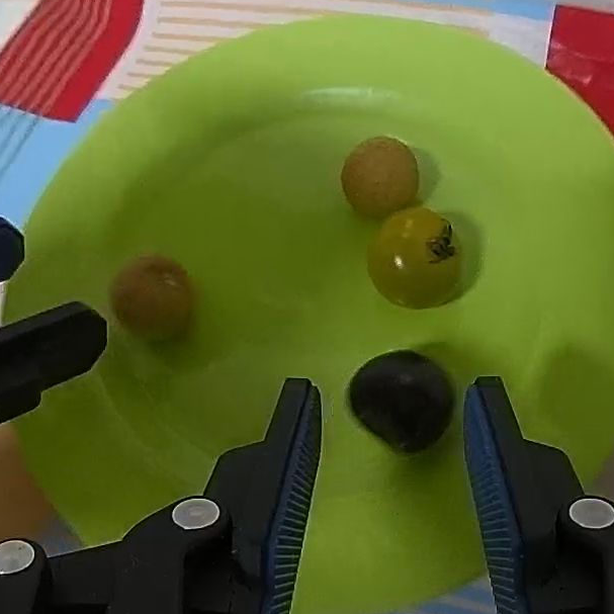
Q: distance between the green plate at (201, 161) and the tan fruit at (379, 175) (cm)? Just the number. 7.8
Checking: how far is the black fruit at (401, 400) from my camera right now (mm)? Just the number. 153
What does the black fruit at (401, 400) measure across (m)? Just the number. 0.028
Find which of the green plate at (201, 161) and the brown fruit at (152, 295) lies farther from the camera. green plate
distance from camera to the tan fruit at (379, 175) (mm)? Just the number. 196
